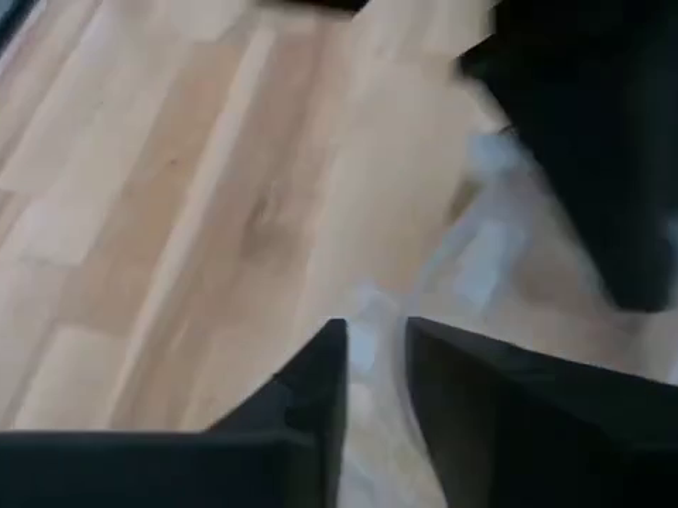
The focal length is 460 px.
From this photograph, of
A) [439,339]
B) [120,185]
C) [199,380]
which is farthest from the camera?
[120,185]

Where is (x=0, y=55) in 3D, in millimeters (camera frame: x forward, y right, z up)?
(341, -257, 151)

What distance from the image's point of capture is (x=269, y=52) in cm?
33.8

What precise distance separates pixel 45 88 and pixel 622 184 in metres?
0.370

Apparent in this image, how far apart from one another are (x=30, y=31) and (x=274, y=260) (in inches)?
11.04

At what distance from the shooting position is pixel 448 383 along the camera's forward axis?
77 mm

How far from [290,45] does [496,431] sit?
1.103 ft

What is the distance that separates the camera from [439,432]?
3.10 inches

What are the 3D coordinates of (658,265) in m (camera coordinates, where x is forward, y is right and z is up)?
(0.111, 0.077, -0.003)

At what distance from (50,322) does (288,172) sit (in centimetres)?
16.6

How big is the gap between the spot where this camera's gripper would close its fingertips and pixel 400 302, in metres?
0.153

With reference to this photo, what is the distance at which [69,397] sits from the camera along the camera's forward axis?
24.1 centimetres

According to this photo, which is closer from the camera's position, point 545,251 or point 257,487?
point 257,487

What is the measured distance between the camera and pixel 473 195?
28.8cm

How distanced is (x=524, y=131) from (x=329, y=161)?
0.186 metres

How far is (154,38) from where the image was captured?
13.60 inches

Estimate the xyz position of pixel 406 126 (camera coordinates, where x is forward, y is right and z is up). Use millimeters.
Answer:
(310, 45, 86)

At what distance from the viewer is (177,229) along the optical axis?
280 mm

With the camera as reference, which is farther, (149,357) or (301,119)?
(301,119)

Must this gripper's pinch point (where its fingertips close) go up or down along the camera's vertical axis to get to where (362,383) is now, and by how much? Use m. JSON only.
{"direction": "down", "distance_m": 0.049}

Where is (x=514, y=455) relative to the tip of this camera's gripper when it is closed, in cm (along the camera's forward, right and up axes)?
(-5.6, 1.2, -0.4)

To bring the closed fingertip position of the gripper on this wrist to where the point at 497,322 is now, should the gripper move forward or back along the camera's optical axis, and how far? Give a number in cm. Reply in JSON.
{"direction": "forward", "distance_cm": 14.6}

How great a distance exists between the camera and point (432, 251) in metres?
0.272

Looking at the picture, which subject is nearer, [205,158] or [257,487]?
[257,487]

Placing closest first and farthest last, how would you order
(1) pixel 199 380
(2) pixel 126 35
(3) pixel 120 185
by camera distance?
(1) pixel 199 380 → (3) pixel 120 185 → (2) pixel 126 35

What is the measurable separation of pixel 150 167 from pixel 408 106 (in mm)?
179

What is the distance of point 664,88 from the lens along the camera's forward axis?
10.0 cm
